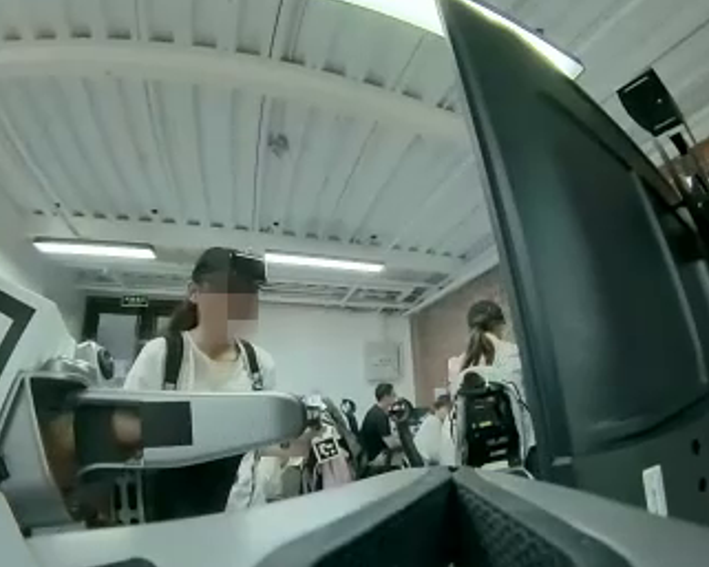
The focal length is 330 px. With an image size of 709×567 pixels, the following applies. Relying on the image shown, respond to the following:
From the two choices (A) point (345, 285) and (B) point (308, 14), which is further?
(A) point (345, 285)

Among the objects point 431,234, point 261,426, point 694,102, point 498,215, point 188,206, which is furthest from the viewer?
point 431,234

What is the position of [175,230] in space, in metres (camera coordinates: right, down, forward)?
(-1.815, -0.537, 3.374)

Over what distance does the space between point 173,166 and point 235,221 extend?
0.891 m

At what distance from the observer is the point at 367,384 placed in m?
4.513

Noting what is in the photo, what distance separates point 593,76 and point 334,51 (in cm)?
151.2

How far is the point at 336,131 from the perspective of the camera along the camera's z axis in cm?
222.9

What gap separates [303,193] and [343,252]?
38.75 inches

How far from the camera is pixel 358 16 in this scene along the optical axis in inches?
57.44

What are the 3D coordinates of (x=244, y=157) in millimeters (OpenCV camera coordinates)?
(-840, -924, 2487)

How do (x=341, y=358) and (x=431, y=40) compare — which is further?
(x=341, y=358)

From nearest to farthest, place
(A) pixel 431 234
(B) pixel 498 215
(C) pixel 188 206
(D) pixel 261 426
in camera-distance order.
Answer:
(D) pixel 261 426 → (B) pixel 498 215 → (C) pixel 188 206 → (A) pixel 431 234

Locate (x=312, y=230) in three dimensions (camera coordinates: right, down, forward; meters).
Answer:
(-0.436, -0.542, 3.519)

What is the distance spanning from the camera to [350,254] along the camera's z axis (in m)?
3.739

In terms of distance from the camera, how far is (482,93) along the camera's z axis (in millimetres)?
286

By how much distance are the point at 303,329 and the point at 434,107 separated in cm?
343.6

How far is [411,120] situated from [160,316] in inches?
168.82

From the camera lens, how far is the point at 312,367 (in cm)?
452.2

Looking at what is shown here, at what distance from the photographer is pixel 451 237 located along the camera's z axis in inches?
143.49

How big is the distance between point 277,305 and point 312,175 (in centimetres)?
244.6

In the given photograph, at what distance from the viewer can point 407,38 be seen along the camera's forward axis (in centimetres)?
154.3

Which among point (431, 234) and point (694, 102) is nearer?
point (694, 102)

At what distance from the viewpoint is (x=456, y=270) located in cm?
404.2
